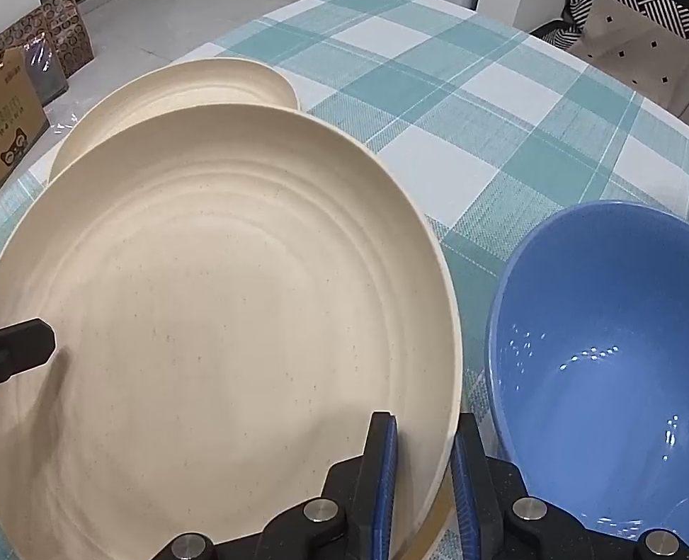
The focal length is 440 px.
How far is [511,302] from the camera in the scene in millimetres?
147

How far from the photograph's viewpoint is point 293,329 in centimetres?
14.9

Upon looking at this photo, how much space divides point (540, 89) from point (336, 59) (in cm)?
19.7

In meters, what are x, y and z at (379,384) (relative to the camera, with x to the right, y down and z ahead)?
(0.011, 0.033, 0.135)

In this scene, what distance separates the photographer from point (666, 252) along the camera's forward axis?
0.168 metres

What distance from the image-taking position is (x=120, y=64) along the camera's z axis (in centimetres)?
127.7

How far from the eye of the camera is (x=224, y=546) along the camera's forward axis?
0.072 meters

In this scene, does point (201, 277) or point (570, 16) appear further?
point (570, 16)

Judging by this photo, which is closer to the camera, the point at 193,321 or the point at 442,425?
the point at 442,425

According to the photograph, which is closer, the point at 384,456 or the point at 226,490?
the point at 384,456

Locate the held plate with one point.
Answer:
(217,341)

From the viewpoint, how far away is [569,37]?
131.7cm

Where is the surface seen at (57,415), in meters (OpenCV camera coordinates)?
(-0.124, 0.052, 0.147)

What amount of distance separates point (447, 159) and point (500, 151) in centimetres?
4.6

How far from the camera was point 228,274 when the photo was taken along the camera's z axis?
0.522 feet

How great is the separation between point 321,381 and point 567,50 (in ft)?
5.547

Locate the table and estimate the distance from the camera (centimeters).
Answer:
(471, 65), 37.6 centimeters

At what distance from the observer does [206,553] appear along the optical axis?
0.065m

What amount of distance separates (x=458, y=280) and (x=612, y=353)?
9.7 cm
